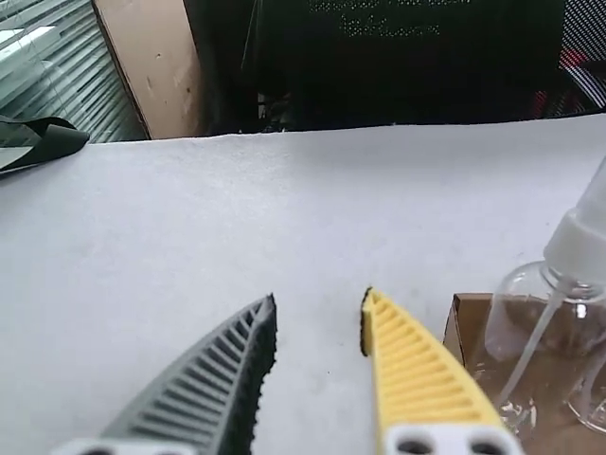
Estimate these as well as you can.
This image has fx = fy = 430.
depth from camera for the capped bottle at column 559, row 314 ~0.154 metres
depth from camera for the spot at column 307, row 230 ~0.332 metres
depth from camera for the spot at column 383, row 73 ~0.518 metres
depth from camera for the spot at column 102, row 284 ~0.313 metres
depth from camera for the spot at column 354, row 298 ~0.281 metres
depth from camera for the spot at column 595, row 193 ~0.135 metres
